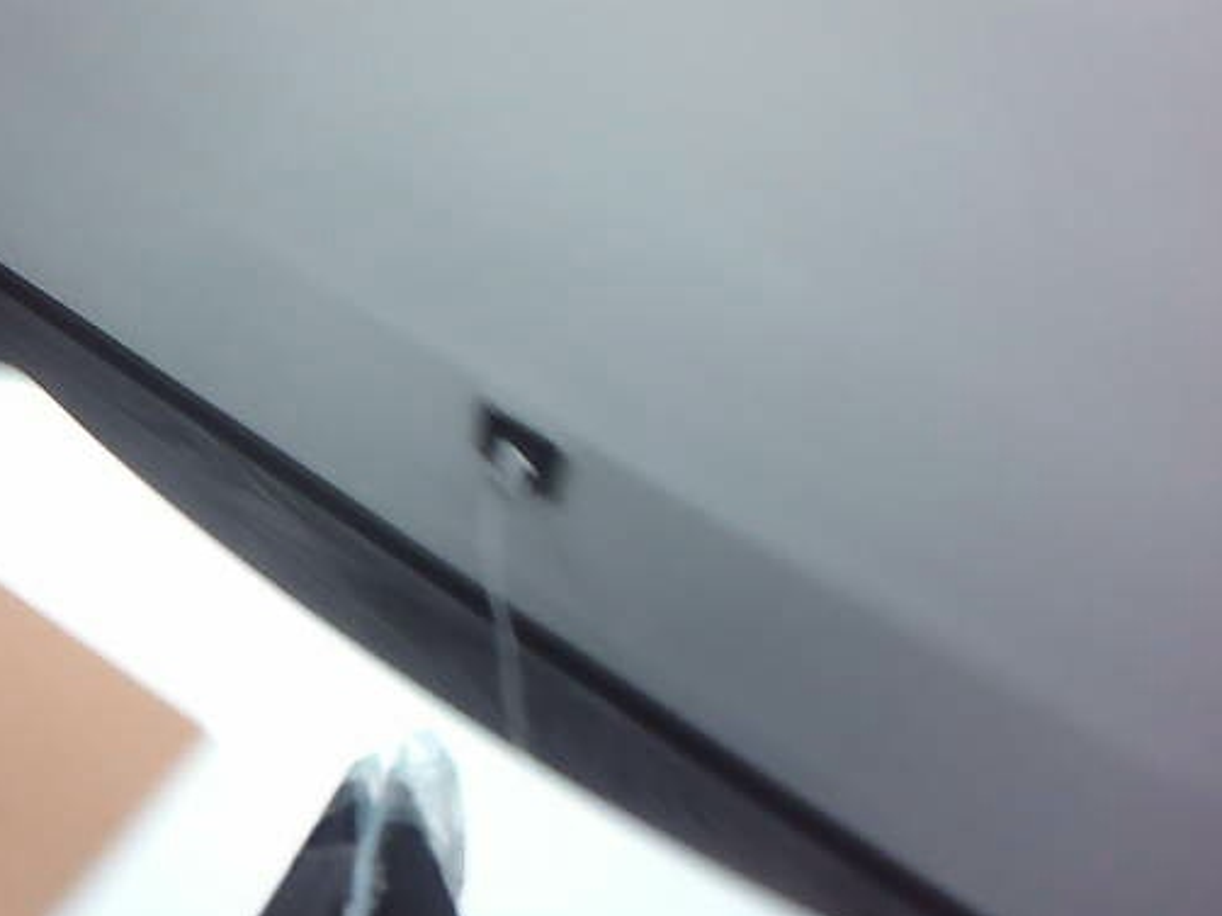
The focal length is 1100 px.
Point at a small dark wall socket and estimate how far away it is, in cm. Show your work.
Location: (496, 426)
Edge pixels: (477, 424), (561, 477)
Apparent size = sqrt((561 - 477)**2 + (477 - 424)**2) = 99 px
Actual size ~ 9.5 cm
Depth = focal length * actual size / apparent size = 1100 * 9.5 / 99 = 105.6 cm
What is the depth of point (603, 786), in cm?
122.0
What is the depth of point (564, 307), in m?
0.850
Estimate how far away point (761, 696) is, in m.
1.074
